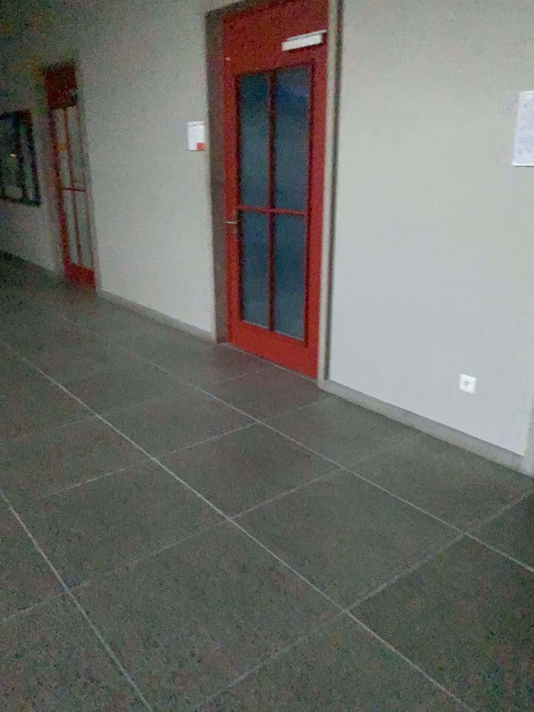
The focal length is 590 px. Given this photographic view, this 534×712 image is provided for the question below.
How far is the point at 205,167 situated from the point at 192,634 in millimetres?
3506

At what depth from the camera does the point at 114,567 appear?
7.19 ft

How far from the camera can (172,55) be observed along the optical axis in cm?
458

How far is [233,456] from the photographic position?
9.82 feet

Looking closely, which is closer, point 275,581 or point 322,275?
point 275,581

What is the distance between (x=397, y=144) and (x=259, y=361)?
1.90 meters

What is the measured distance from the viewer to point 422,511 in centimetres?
252

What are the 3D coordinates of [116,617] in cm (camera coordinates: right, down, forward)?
(-49, 89, 195)

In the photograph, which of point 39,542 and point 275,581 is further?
point 39,542

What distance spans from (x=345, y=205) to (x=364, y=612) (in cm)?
227

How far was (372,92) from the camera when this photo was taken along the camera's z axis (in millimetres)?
3150

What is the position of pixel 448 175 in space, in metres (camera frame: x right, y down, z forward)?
(0.89, -0.85, 2.89)

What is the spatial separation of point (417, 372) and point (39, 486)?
203 cm

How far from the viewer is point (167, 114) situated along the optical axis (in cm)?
476

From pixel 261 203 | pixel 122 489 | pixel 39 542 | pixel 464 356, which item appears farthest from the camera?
pixel 261 203

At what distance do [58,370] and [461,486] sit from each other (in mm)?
2816

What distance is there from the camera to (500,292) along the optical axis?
2.79 m

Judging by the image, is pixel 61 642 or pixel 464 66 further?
pixel 464 66

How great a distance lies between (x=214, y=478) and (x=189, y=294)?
2.44 metres

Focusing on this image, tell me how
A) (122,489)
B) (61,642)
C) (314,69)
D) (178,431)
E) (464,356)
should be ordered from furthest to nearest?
(314,69) > (178,431) > (464,356) > (122,489) > (61,642)

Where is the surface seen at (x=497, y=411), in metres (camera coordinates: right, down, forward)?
(1.15, 0.31, 2.92)

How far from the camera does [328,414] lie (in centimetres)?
348

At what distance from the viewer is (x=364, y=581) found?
6.91 ft
